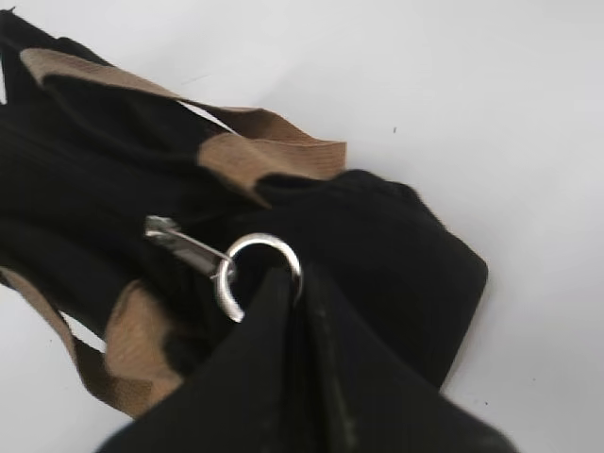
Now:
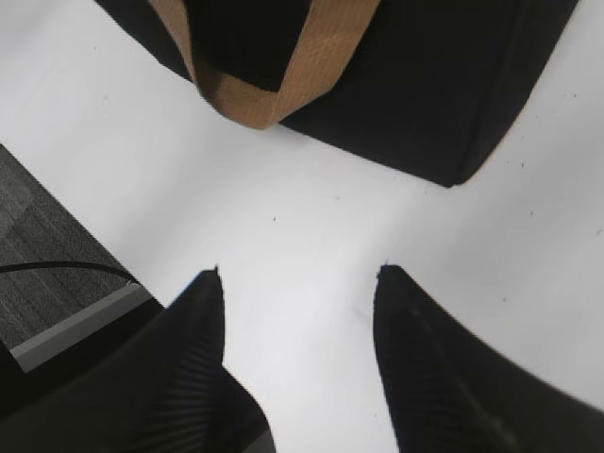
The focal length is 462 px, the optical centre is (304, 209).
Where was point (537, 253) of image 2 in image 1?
out of view
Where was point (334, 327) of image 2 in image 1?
out of view
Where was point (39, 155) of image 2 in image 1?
out of view
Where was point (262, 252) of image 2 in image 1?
out of view
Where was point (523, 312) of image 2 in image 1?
out of view
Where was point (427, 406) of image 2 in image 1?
on the gripper
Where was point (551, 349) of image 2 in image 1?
out of view
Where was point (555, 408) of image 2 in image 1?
on the gripper
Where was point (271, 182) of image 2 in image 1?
out of view
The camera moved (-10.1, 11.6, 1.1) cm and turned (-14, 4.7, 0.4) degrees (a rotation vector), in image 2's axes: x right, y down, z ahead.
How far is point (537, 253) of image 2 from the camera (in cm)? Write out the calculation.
Match in image 1: out of view, so can't triangulate
Depth by eye ≈ 26.9 cm
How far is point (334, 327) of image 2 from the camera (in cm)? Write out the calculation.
Match in image 1: out of view, so can't triangulate
Depth by eye ≈ 30.0 cm
